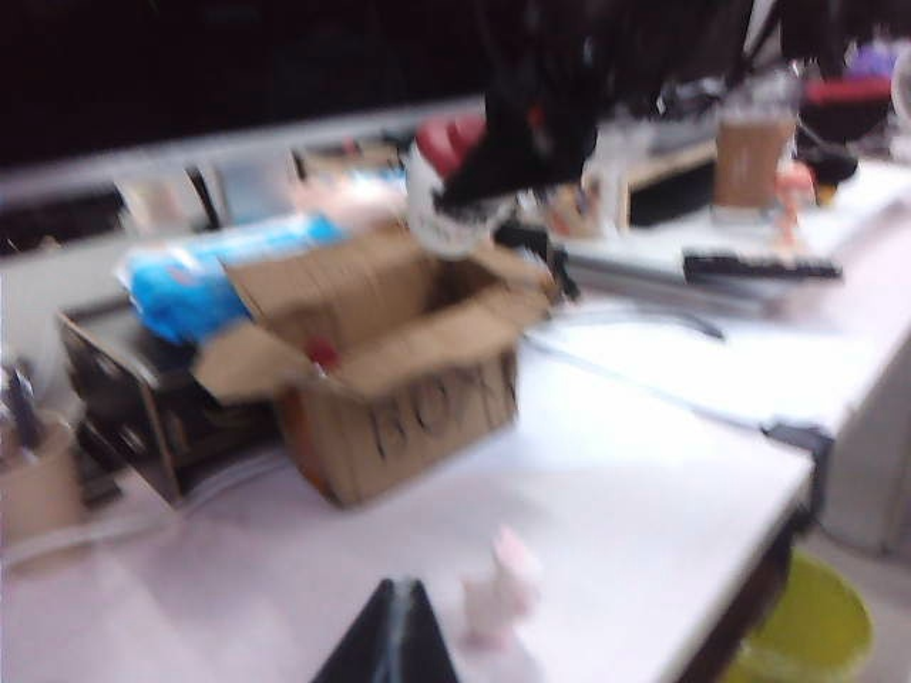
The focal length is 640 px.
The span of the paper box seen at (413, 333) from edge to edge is 0.24 metres.
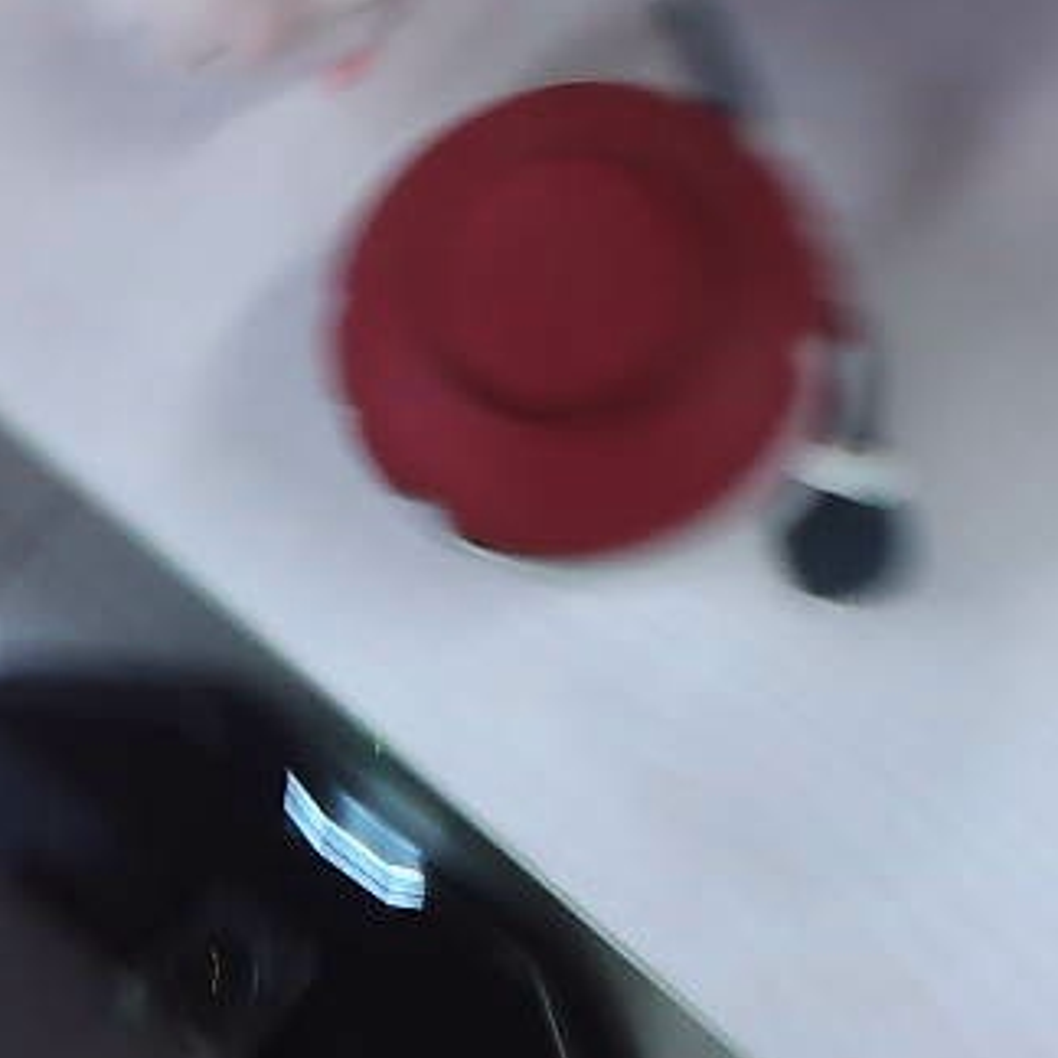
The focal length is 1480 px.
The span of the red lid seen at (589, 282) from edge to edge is 0.06 metres.
